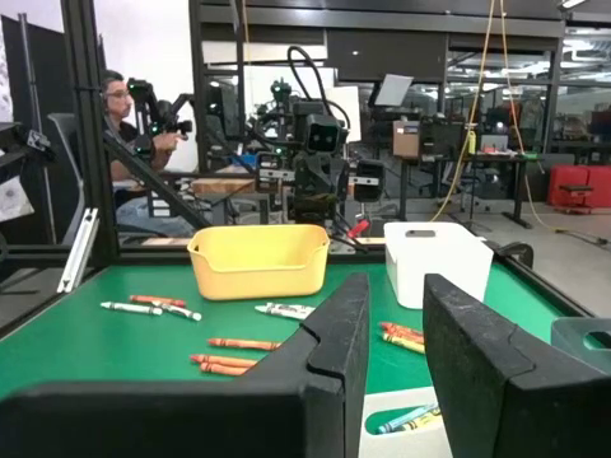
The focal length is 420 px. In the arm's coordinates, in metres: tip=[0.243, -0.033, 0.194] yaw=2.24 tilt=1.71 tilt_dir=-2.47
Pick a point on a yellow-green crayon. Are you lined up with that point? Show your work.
Yellow-green crayon: pixel (427, 419)
Spot straight below the gripper: below the image
Offset right in the image ~ 0.053 m
Offset up in the image ~ 0.208 m
Image right, in the arm's axes = (cos(yaw), sin(yaw)) = (cos(2.24), sin(2.24)) = (-0.620, 0.784)
Image up, in the arm's axes = (-sin(yaw), cos(yaw)) = (-0.784, -0.620)
Move = offset right * image right + offset up * image up = 0.053 * (-0.620, 0.784) + 0.208 * (-0.784, -0.620) = (-0.196, -0.087) m
Goal = tip + move = (0.243, -0.033) + (-0.196, -0.087) = (0.047, -0.120) m
Distance to move = sqrt((-0.196)**2 + (-0.087)**2) = 0.214 m
Lined up (within 0.02 m)? 0.214 >= 0.02, so no
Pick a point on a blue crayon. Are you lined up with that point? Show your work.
Blue crayon: pixel (387, 428)
Spot straight below the gripper: below the image
Offset right in the image ~ 0.017 m
Offset up in the image ~ 0.198 m
Image right, in the arm's axes = (cos(yaw), sin(yaw)) = (cos(2.24), sin(2.24)) = (-0.620, 0.784)
Image up, in the arm's axes = (-sin(yaw), cos(yaw)) = (-0.784, -0.620)
Move = offset right * image right + offset up * image up = 0.017 * (-0.620, 0.784) + 0.198 * (-0.784, -0.620) = (-0.166, -0.109) m
Goal = tip + move = (0.243, -0.033) + (-0.166, -0.109) = (0.077, -0.142) m
Distance to move = sqrt((-0.166)**2 + (-0.109)**2) = 0.199 m
Lined up (within 0.02 m)? 0.199 >= 0.02, so no
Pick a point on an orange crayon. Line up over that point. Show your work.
Orange crayon: pixel (201, 358)
Spot straight below the gripper: below the image
Offset right in the image ~ -0.178 m
Offset up in the image ~ 0.300 m
Image right, in the arm's axes = (cos(yaw), sin(yaw)) = (cos(2.24), sin(2.24)) = (-0.620, 0.784)
Image up, in the arm's axes = (-sin(yaw), cos(yaw)) = (-0.784, -0.620)
Move = offset right * image right + offset up * image up = -0.178 * (-0.620, 0.784) + 0.300 * (-0.784, -0.620) = (-0.125, -0.326) m
Goal = tip + move = (0.243, -0.033) + (-0.125, -0.326) = (0.118, -0.359) m
Distance to move = sqrt((-0.125)**2 + (-0.326)**2) = 0.349 m
Lined up already (within 0.02 m)? 0.349 >= 0.02, so no
